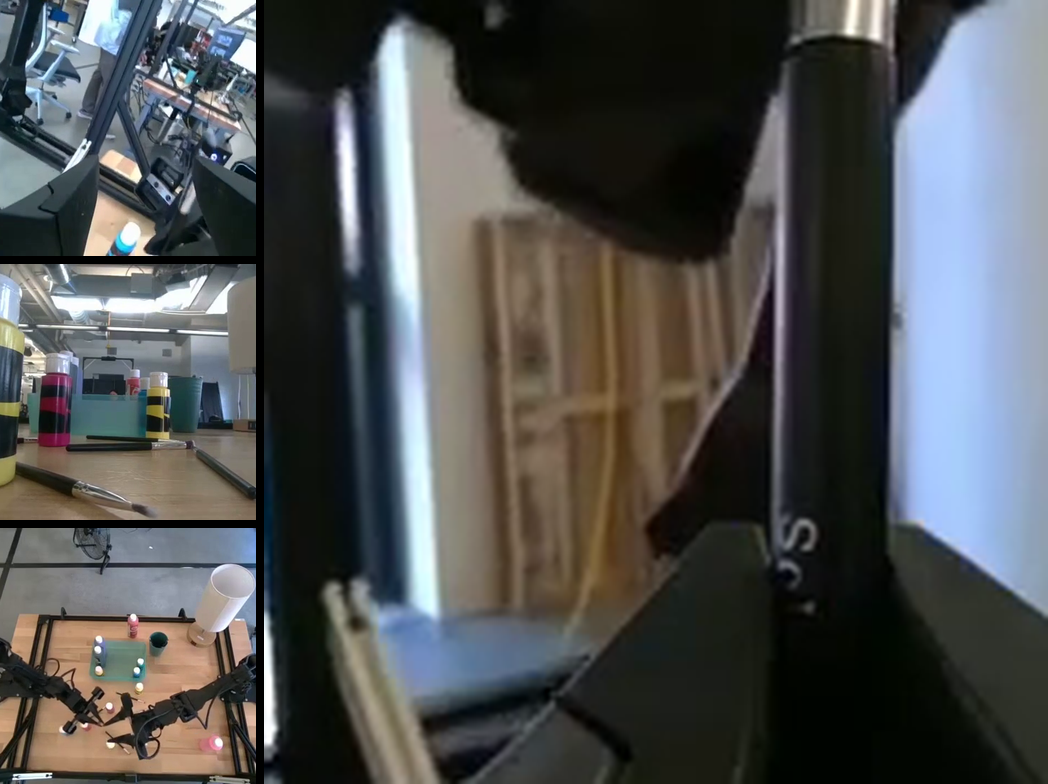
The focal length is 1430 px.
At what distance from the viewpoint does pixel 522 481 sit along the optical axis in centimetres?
365.3

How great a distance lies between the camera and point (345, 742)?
0.641 m

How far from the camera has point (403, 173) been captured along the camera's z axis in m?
3.513

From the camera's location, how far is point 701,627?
0.085 metres

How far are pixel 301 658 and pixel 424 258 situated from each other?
2.947 m

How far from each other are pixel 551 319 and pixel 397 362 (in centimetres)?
40.6

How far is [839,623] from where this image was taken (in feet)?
0.307

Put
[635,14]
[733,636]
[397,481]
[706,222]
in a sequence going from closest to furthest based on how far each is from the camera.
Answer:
1. [733,636]
2. [635,14]
3. [706,222]
4. [397,481]

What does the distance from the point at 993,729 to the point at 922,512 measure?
361.2cm

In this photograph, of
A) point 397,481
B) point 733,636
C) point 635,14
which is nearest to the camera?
point 733,636

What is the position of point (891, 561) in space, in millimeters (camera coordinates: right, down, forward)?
(16, 11, 96)

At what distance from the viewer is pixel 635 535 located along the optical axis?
3805mm

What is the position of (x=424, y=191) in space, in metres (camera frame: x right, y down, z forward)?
(-0.571, -0.497, 3.519)

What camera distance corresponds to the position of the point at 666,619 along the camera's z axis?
8.7 centimetres

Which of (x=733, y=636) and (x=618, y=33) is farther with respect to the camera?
(x=618, y=33)

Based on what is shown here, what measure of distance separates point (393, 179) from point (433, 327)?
38.6 cm

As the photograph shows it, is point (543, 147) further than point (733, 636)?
Yes

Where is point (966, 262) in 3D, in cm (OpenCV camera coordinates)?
(75.5, -31.8, 345.3)

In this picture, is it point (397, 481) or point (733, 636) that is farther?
point (397, 481)

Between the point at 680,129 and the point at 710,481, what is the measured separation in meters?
0.578

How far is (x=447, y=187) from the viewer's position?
139.26 inches

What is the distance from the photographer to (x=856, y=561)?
94 millimetres

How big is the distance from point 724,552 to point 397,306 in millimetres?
3537
